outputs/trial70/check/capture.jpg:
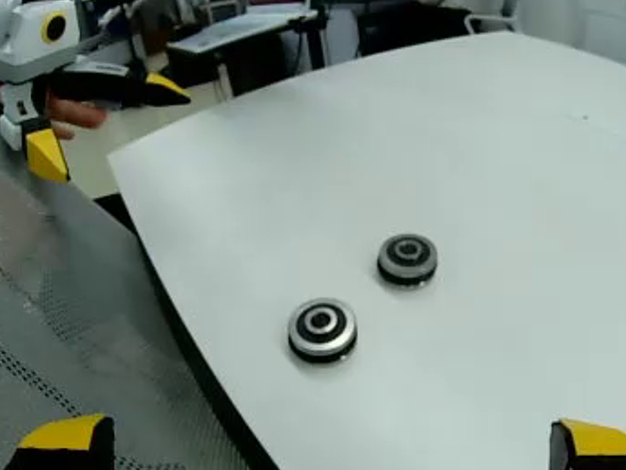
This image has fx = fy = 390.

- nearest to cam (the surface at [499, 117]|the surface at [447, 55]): surface at [499, 117]
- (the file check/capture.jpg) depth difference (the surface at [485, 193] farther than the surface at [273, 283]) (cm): 5.3
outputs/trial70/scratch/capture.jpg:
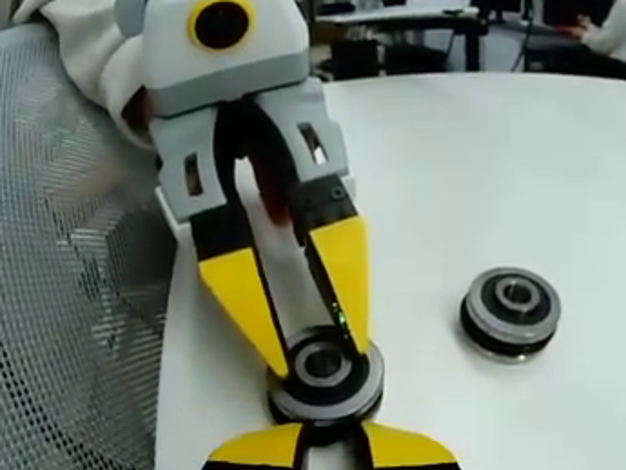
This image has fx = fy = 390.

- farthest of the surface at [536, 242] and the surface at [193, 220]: surface at [536, 242]
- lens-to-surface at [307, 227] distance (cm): 13.8
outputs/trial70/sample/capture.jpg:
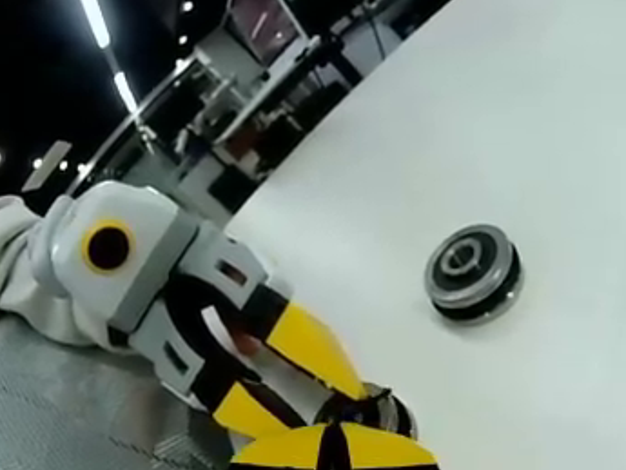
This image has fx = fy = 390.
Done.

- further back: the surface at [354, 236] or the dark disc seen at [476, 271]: surface at [354, 236]
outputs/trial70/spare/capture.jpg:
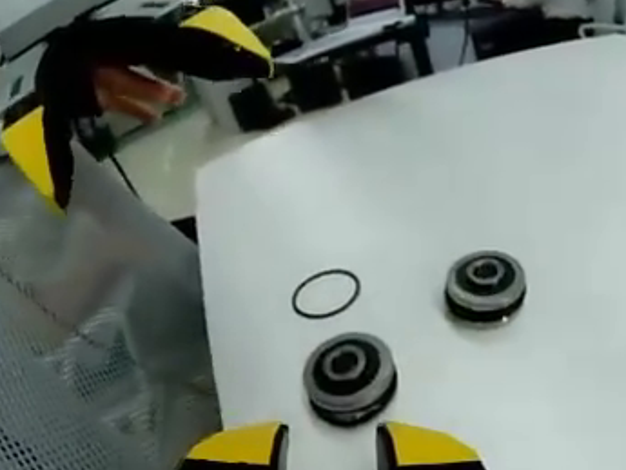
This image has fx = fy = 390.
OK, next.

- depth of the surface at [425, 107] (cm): 49.2
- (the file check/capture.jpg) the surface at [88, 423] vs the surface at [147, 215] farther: surface at [147, 215]
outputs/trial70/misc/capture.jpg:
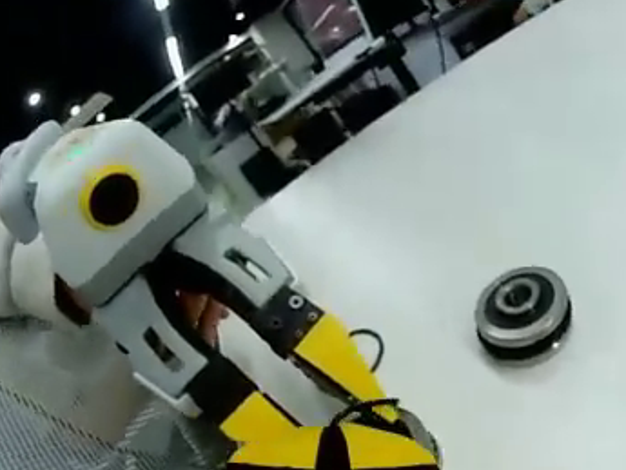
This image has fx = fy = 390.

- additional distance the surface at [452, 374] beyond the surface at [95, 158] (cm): 2.7
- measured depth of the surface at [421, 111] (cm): 59.6
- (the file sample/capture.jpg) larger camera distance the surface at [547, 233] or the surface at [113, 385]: surface at [113, 385]
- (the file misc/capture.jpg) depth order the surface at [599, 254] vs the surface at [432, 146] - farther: surface at [432, 146]
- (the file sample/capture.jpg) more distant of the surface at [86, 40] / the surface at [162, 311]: surface at [86, 40]
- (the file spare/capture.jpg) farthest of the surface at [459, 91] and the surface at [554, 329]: surface at [459, 91]
